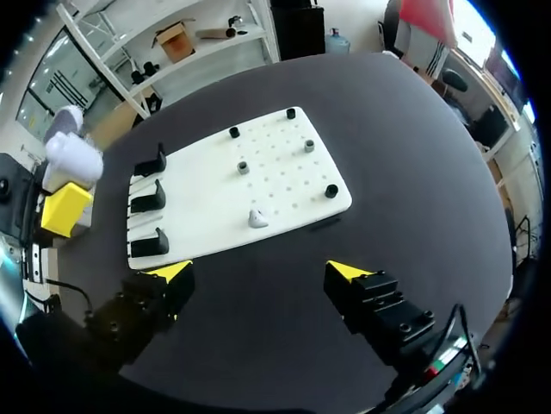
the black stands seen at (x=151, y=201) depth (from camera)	20.0 cm
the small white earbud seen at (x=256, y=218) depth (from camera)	15.5 cm
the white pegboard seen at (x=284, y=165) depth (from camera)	20.5 cm
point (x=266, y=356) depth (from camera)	13.7 cm
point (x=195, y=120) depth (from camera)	27.8 cm
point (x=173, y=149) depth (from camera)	26.1 cm
